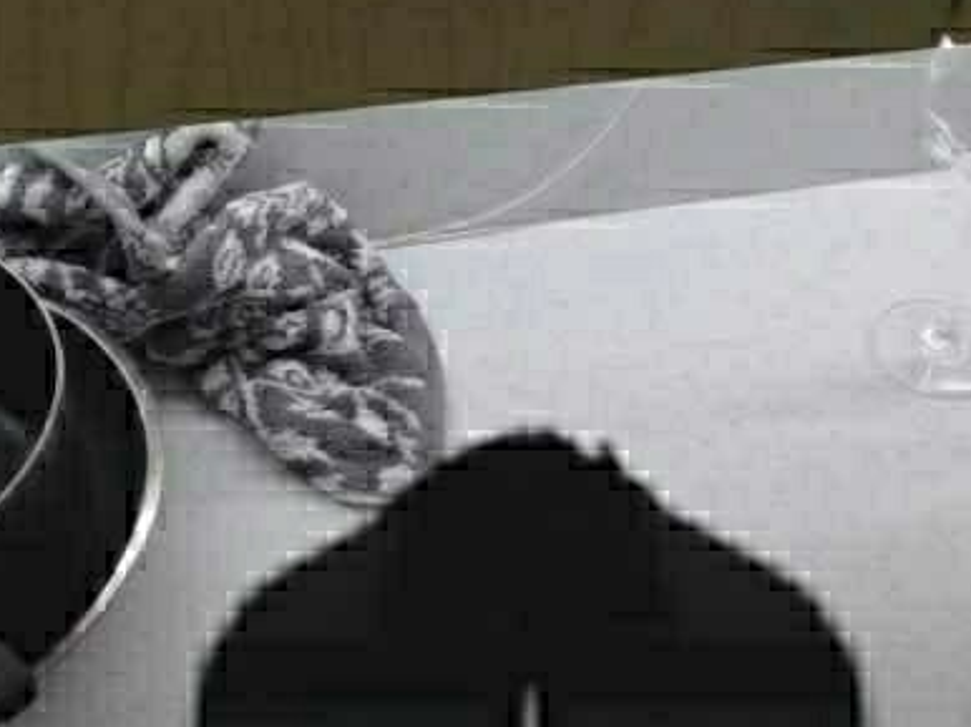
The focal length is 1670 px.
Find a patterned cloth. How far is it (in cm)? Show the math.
Location: (247, 310)
Edges: (77, 166), (438, 417)
Size in pixels = sqrt((438 - 77)^2 + (417 - 166)^2) = 440 px
Real size: about 20.1 cm
Distance = focal length * real size / size in pixels = 1670 * 20.1 / 440 = 76.3 cm
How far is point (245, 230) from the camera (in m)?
0.787
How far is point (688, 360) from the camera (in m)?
0.835
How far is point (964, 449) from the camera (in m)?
0.800
